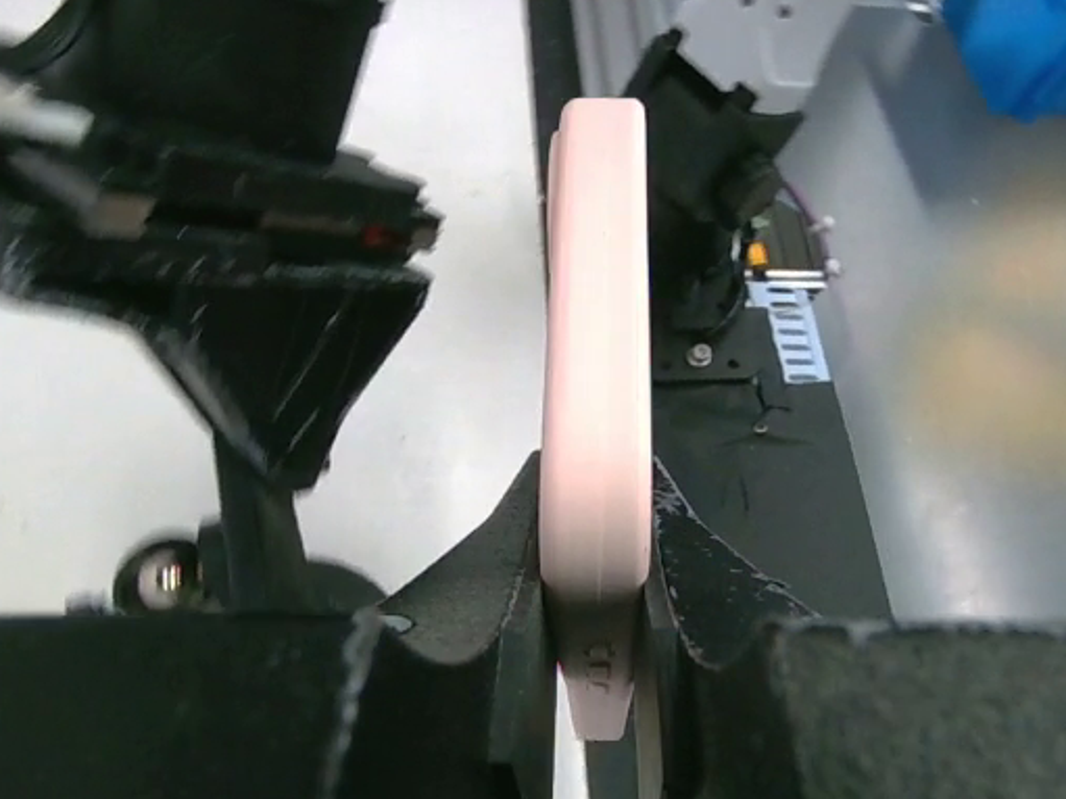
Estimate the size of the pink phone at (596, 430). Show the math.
True span ≈ 9.5 cm
Edges: (596, 99), (596, 739)
Span in pixels = 739 - 99 = 640 px
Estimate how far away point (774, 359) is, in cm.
49.4
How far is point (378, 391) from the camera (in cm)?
44.7
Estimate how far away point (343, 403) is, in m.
0.23
